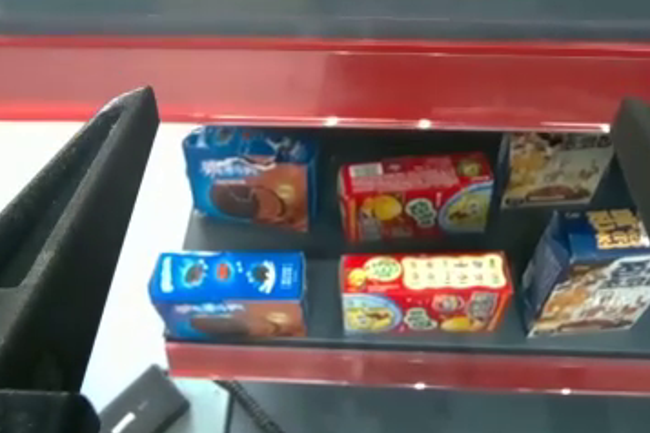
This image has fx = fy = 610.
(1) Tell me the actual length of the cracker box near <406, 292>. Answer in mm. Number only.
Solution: 146
